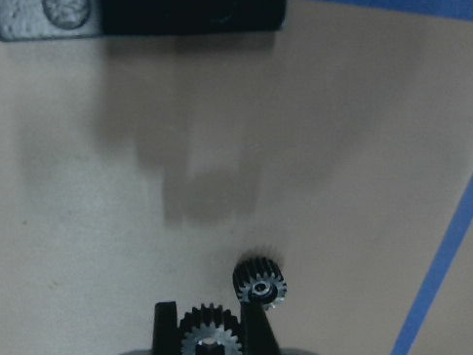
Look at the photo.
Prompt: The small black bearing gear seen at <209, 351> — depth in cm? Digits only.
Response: 15.0

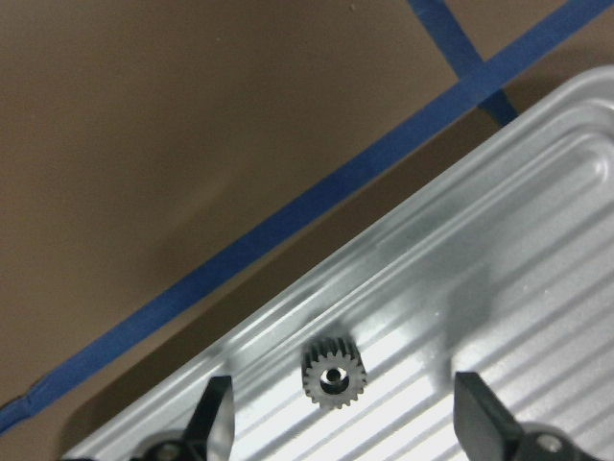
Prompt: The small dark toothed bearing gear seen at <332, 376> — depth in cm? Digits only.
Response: 15.5

